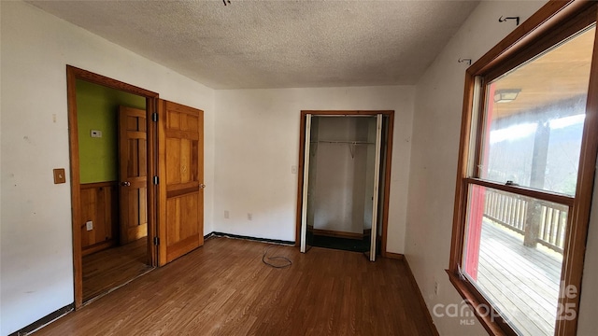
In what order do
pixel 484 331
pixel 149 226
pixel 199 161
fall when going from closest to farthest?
1. pixel 484 331
2. pixel 149 226
3. pixel 199 161

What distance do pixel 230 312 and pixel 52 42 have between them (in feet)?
8.37

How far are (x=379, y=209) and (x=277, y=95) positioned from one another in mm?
2230

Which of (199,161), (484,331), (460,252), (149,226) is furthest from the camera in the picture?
(199,161)

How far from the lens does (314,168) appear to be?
12.1ft

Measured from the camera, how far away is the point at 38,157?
1749mm

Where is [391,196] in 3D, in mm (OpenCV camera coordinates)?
(1271, 393, 3303)

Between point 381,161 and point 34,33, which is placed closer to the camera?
point 34,33

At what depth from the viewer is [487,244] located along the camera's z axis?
1.36 m

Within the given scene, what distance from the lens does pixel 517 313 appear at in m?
1.06

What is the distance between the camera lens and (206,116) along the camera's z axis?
366 centimetres

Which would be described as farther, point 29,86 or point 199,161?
point 199,161

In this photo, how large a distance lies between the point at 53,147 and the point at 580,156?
9.69ft

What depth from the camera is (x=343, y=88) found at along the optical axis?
3.36 metres

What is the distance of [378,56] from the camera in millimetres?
2283

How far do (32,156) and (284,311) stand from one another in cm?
228

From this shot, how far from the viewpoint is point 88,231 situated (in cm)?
308

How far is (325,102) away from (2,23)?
2.97 meters

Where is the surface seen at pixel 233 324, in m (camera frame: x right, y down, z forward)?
(-0.54, 1.28, 1.95)

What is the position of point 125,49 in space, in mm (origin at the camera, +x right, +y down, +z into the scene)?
(-1698, -1158, 2344)

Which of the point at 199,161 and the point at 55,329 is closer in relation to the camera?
the point at 55,329

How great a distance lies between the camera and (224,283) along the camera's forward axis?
8.39 ft

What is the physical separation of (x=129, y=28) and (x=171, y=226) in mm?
2147
